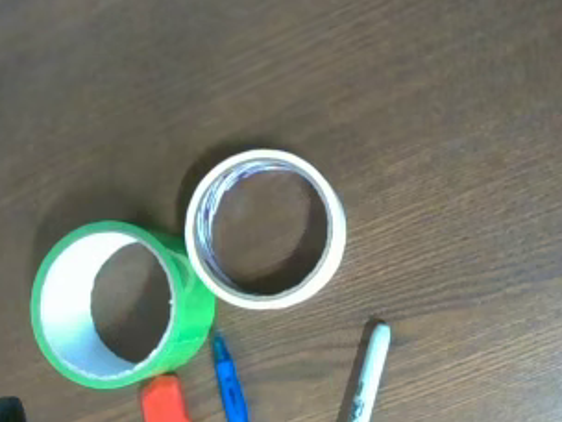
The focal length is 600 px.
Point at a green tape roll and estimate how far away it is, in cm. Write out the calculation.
Pixel: (80, 356)
Opposite edges: (92, 225), (146, 377)
Apparent size = √((146 − 92)² + (377 − 225)²) = 161 px
Physical size ≈ 8.7 cm
Depth = focal length × physical size / apparent size = 600 × 8.7 / 161 = 32.4 cm
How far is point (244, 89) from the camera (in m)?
0.377
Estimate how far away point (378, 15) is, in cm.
36.9
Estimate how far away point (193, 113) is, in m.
0.381
